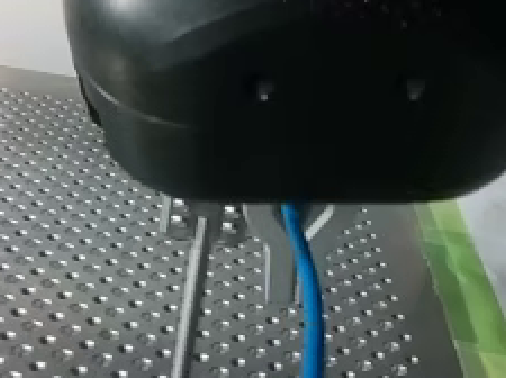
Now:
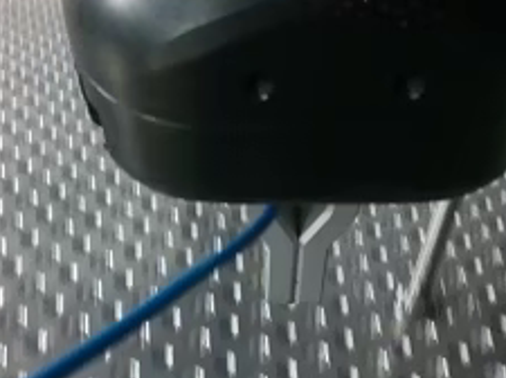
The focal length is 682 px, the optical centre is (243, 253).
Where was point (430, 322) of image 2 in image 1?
out of view
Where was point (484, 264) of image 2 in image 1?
out of view
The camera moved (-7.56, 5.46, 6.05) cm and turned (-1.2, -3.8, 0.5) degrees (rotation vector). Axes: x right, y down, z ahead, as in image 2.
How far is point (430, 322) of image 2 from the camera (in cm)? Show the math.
Match in image 1: out of view, so can't triangulate
Depth by eye ≈ 25.0 cm
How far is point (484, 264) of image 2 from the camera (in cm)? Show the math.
Match in image 1: out of view, so can't triangulate
Depth by eye ≈ 28.9 cm
